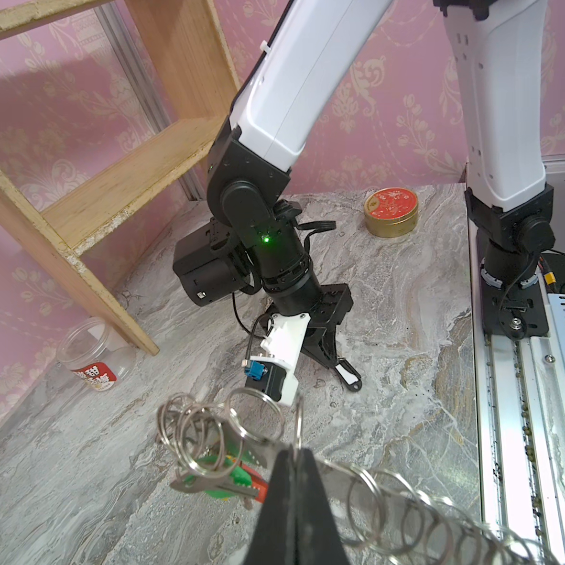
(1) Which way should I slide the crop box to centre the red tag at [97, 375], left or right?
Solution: left
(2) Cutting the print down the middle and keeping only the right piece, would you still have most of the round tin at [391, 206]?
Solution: yes
